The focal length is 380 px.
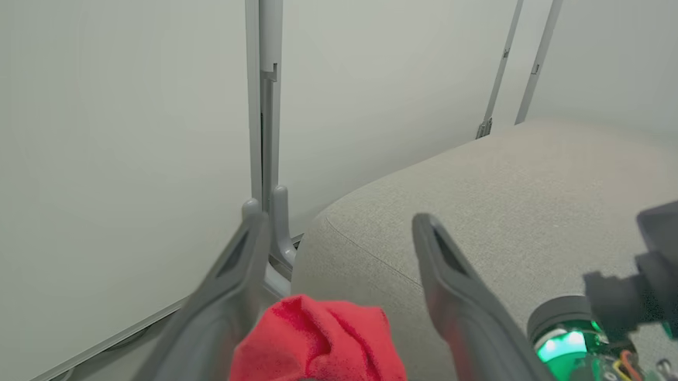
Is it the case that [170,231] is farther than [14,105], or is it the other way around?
[170,231]

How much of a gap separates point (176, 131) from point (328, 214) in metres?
0.276

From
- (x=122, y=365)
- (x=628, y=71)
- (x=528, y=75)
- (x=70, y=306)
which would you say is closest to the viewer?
(x=70, y=306)

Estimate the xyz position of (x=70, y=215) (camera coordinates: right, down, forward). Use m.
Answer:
(-0.378, 0.035, 0.536)

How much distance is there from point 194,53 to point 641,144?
3.468ft

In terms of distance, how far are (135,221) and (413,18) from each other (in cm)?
77.5

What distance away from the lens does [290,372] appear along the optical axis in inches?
5.29

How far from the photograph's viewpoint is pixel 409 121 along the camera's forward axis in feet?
3.711

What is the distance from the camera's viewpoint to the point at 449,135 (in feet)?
4.528

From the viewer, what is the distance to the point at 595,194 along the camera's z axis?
616 millimetres

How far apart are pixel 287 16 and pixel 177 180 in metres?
0.347

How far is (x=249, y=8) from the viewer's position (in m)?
0.620

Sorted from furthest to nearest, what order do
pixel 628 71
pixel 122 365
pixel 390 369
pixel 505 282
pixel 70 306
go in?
pixel 628 71 → pixel 122 365 → pixel 70 306 → pixel 505 282 → pixel 390 369

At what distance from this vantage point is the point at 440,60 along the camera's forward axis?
1.114 m

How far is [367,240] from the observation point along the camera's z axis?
517mm

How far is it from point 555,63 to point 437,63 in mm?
537

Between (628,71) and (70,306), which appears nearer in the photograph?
(70,306)

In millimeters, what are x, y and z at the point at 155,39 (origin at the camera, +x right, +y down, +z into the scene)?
(-255, -211, 533)

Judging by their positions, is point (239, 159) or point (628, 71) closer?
point (239, 159)

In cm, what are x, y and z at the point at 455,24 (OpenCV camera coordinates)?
(34.0, -48.8, 110.0)

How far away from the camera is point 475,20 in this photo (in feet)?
3.840

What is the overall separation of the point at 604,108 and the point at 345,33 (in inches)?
38.33

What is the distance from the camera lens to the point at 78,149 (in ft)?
1.684
